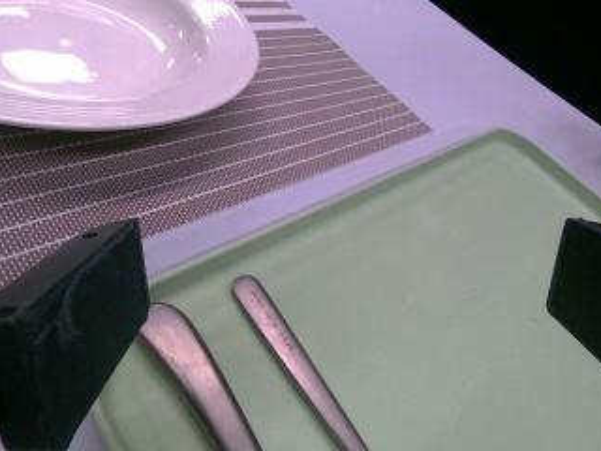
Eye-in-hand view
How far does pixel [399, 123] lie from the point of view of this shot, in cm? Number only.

32.4

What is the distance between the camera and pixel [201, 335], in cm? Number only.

15.7

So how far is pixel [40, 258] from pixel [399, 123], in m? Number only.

0.262

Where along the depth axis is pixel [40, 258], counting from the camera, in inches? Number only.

6.2

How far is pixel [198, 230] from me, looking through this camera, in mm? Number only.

191

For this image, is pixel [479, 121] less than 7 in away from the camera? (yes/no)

No.

